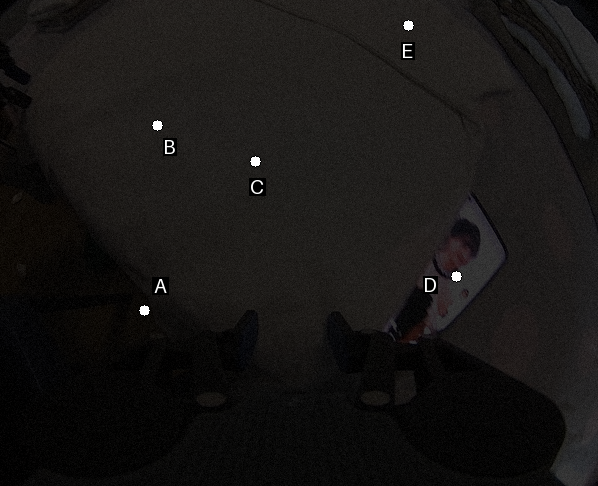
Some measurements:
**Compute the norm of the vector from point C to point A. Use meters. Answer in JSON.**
{"estimate_m": 0.751}

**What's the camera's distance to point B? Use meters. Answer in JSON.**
{"estimate_m": 0.195}

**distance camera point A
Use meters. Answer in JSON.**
{"estimate_m": 0.761}

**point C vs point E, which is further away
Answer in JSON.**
{"estimate": "point E"}

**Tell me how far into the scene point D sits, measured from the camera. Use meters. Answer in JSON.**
{"estimate_m": 0.187}

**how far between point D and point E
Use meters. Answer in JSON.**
{"estimate_m": 0.342}

